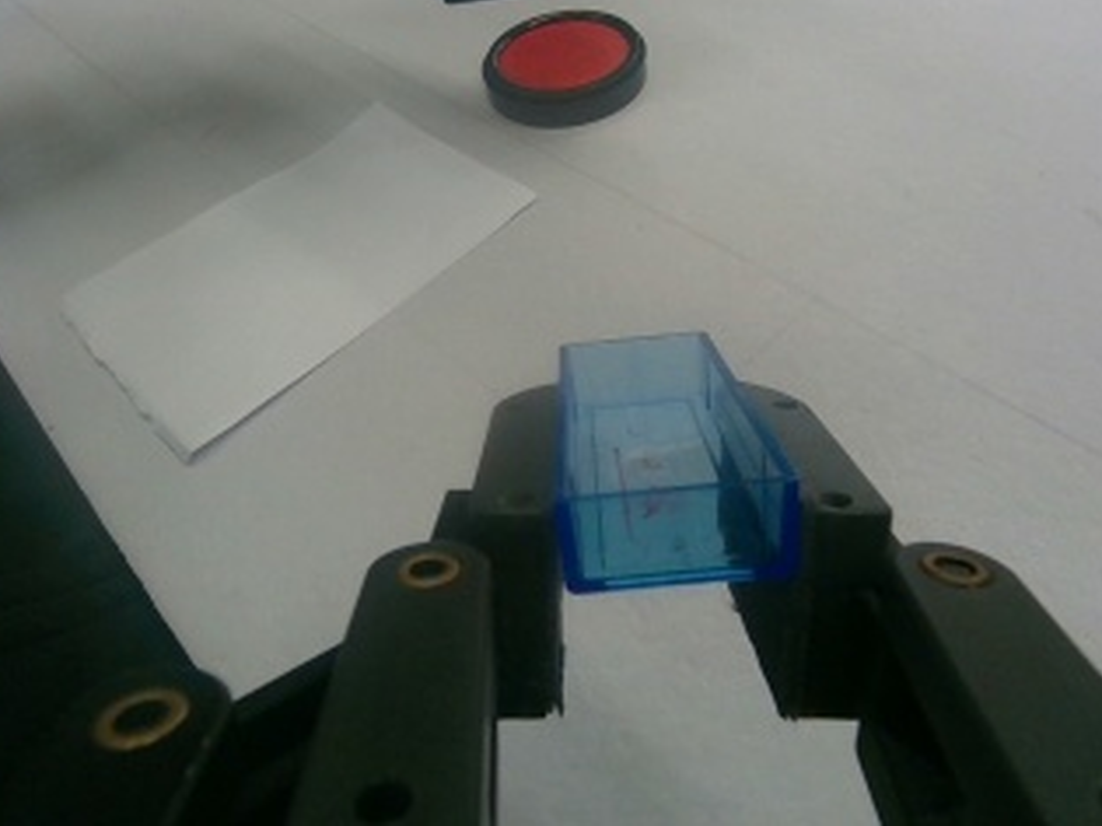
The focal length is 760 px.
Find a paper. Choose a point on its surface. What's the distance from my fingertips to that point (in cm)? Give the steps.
Where the fingertips would meet: at (635, 449), depth ≈ 11.2 cm
Paper: at (250, 292), depth ≈ 27.3 cm
Ahead = object depth - fingertip depth = 27.3 - 11.2 = 16.1 cm
Right of the fingertips ≈ -12.6 cm
Down from the fingertips ≈ -4.7 cm
Straight-line distance = √(ahead² + right² + down²) = √(16.1² + (-12.6)² + (-4.7)²) = 21.0 cm
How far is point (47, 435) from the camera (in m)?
0.249
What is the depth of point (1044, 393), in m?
0.208
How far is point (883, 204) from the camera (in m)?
0.259
